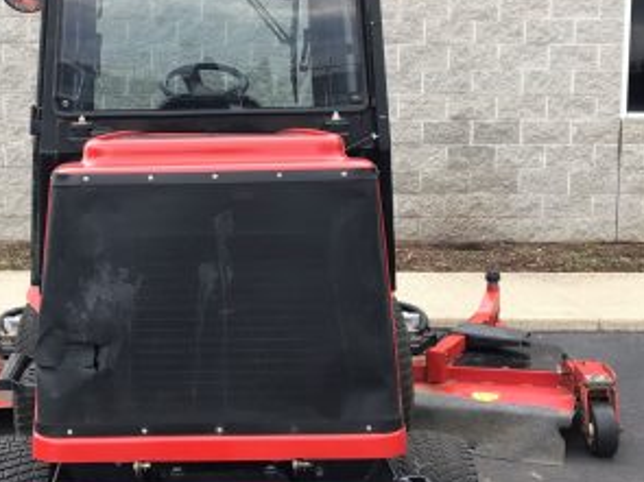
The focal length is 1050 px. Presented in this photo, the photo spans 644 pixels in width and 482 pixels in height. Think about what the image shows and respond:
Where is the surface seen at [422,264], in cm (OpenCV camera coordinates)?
(93, 22, 1007)

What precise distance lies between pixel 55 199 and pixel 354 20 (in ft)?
4.39

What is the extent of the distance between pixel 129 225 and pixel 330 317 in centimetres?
61

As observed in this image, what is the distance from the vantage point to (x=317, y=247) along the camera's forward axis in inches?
116

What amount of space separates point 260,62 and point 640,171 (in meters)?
8.13

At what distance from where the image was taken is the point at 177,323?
290 cm

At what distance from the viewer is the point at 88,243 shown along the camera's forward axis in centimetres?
287

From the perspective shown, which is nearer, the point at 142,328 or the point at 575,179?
the point at 142,328

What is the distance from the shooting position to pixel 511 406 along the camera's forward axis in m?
5.29

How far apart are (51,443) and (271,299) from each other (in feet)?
2.40

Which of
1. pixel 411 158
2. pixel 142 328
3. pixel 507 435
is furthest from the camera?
pixel 411 158

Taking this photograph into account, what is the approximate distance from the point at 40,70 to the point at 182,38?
0.52m

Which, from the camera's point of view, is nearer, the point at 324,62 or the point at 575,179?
the point at 324,62

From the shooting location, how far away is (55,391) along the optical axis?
287cm

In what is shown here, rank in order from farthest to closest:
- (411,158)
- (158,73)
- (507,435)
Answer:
(411,158)
(507,435)
(158,73)

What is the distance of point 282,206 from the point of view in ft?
9.57

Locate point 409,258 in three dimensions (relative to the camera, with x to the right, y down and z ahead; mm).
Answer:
(823, 165, 10288)

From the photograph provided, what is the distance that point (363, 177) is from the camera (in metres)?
2.95

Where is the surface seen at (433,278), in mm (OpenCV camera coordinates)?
(964, 323, 9467)

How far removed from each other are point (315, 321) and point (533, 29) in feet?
27.6

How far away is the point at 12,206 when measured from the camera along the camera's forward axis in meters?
10.3

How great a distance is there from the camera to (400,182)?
423 inches

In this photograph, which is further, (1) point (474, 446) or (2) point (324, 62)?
(1) point (474, 446)
